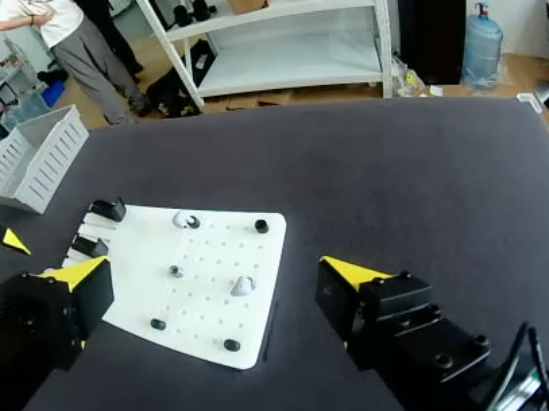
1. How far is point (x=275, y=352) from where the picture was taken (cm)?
~23.1 cm
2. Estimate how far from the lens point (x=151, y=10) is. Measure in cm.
~109.4 cm
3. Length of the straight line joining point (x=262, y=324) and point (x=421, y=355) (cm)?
~20.5 cm
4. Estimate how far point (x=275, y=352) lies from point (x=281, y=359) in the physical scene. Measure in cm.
~0.8 cm
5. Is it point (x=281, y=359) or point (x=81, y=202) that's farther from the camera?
Point (x=81, y=202)
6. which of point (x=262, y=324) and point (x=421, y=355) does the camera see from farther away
Point (x=262, y=324)
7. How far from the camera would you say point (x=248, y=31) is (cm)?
~167.2 cm
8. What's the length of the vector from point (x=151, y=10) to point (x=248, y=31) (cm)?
~75.8 cm
